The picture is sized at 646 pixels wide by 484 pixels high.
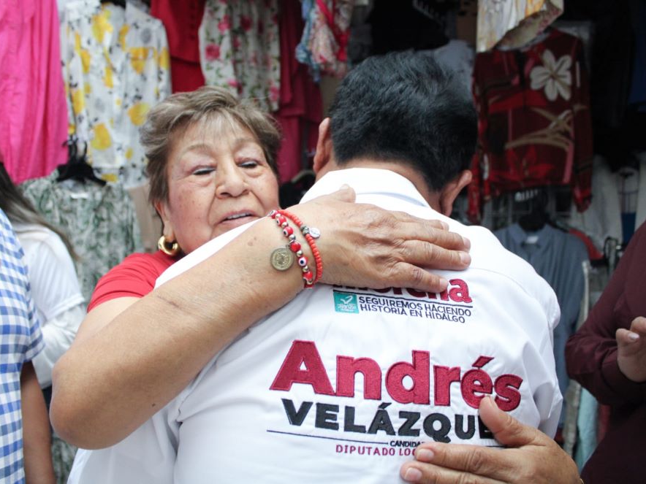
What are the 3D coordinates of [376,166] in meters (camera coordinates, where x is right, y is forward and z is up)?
(0.11, 1.28, 0.16)

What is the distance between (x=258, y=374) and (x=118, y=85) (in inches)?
118

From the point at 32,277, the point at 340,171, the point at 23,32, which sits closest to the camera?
the point at 340,171

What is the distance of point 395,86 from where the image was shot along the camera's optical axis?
1.28 m

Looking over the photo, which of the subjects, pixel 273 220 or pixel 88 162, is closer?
pixel 273 220

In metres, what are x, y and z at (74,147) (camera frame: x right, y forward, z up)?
(-1.43, 3.52, 0.54)

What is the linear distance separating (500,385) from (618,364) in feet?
3.68

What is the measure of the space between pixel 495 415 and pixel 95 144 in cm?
307

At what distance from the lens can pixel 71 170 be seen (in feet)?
11.5

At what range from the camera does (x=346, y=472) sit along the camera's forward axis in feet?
3.30

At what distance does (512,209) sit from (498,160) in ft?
1.49

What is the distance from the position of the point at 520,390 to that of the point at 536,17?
94.7 inches

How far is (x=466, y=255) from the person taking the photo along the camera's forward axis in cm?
117

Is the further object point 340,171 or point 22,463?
point 22,463

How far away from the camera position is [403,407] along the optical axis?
1.05m

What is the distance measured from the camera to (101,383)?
1.00 metres

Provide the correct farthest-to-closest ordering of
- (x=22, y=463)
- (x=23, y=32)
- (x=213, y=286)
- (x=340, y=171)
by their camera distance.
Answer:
(x=23, y=32)
(x=22, y=463)
(x=340, y=171)
(x=213, y=286)

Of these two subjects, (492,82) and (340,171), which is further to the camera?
(492,82)

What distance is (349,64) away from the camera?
425 cm

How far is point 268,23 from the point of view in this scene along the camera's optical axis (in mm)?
3956

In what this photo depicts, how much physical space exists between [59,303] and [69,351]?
1.76 m

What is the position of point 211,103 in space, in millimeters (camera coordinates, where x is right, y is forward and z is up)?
(-354, 1939, 441)

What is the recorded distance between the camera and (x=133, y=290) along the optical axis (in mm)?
1468
